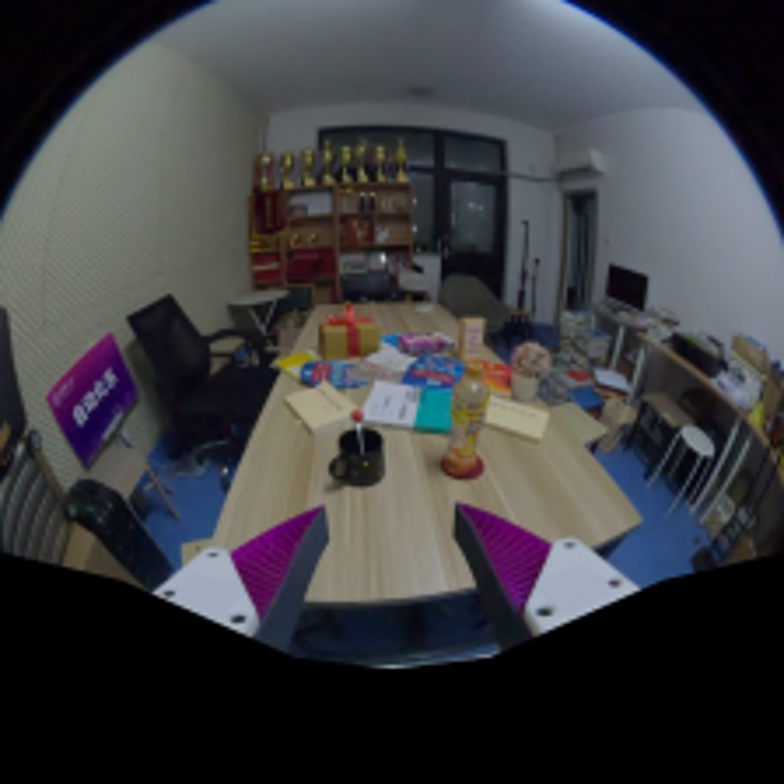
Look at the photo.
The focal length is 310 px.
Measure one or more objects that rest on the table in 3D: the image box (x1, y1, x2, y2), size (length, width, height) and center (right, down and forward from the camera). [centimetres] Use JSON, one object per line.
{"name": "black mug", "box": [329, 427, 385, 486], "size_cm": [10.5, 8.9, 7.5], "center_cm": [-6.7, 12.8, 57.6]}

